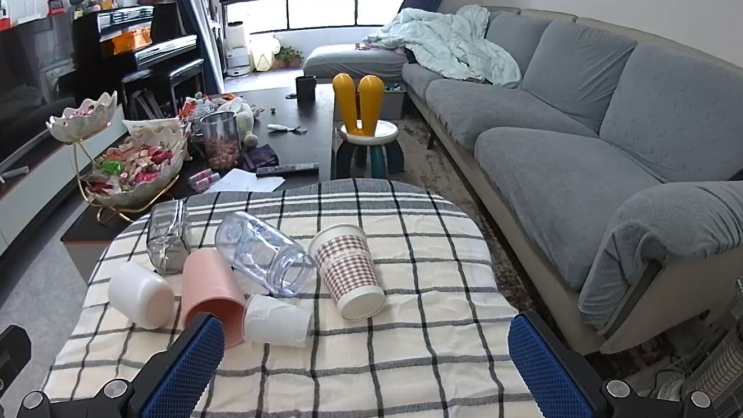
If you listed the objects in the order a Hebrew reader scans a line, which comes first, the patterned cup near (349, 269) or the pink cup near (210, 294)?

the patterned cup

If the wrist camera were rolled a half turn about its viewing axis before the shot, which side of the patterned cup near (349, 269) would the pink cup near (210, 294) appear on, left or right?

right

